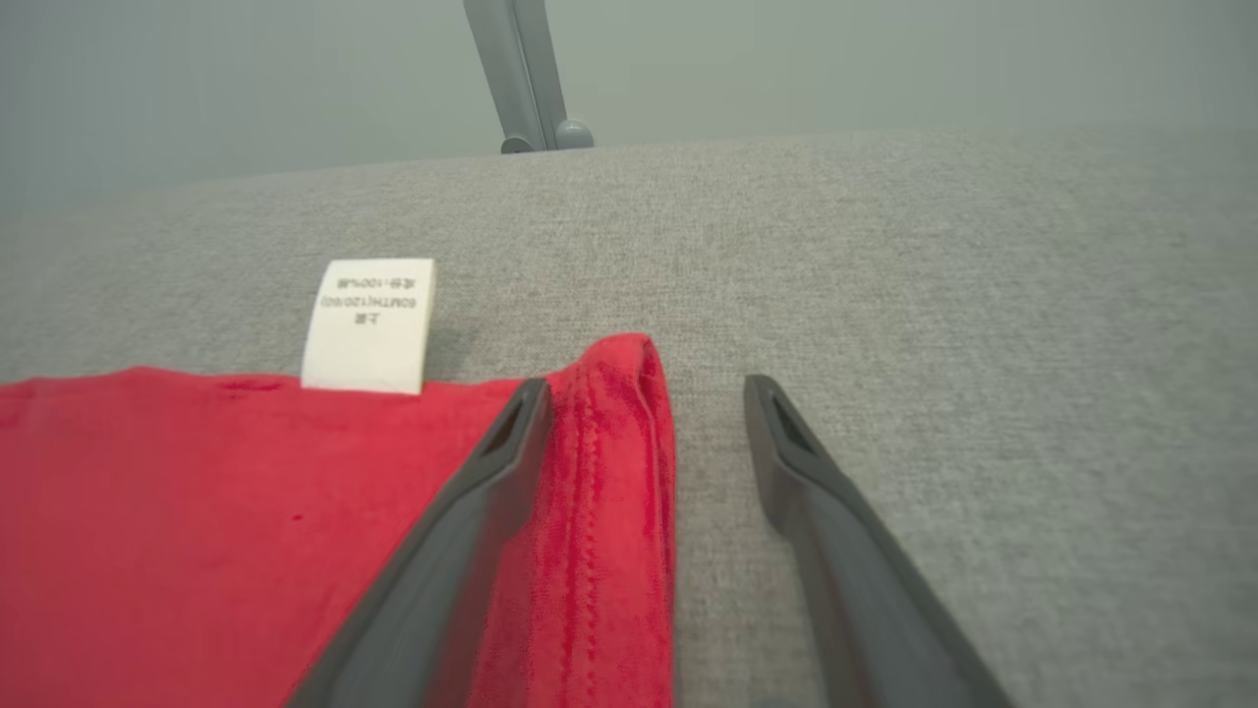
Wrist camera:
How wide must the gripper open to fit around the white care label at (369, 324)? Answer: About 1.1 inches.
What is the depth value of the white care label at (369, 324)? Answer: Roughly 4.4 inches.
